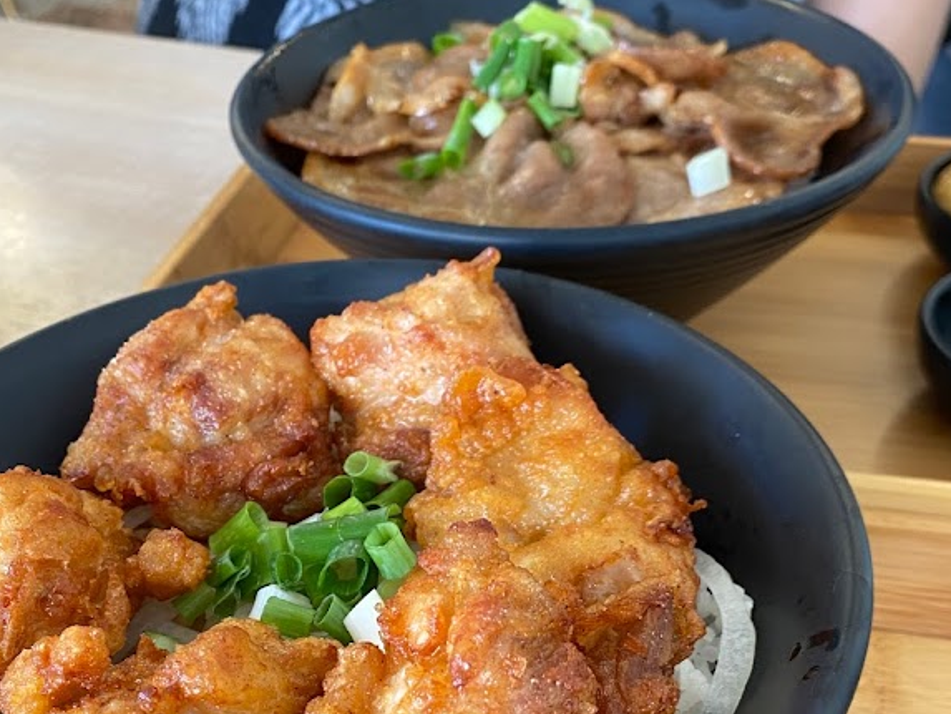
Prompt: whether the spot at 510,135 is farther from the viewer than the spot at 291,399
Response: Yes.

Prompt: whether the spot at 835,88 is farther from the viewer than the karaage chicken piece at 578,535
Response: Yes.

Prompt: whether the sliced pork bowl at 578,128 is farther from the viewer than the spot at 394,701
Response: Yes.

